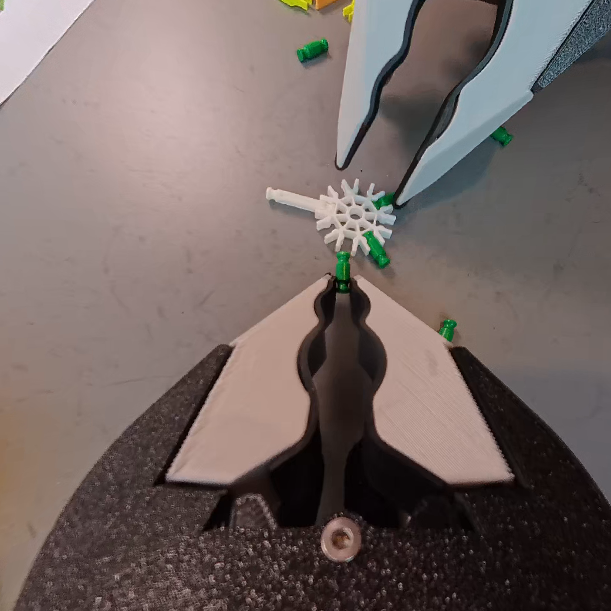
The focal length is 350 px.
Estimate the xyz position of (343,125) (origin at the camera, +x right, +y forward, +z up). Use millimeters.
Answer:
(18, 151, 76)

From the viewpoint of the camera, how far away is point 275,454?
6.8 cm

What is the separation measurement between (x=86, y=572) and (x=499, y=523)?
0.064 metres

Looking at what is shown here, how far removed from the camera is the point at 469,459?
0.207 ft

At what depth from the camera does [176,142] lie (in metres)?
0.186

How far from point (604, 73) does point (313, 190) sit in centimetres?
19.3

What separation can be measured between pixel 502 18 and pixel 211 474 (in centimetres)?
16.2

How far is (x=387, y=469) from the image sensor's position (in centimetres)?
6.8

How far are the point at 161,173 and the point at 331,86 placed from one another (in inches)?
3.97

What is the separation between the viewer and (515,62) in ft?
0.389

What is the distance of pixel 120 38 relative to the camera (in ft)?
0.671

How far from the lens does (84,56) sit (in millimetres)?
201

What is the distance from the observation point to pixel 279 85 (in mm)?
195

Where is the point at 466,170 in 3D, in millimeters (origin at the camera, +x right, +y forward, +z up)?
(87, 177, 70)

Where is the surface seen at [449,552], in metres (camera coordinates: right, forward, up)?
(0.021, 0.047, -0.036)

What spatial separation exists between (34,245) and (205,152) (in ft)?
0.282

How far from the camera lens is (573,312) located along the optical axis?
153 mm
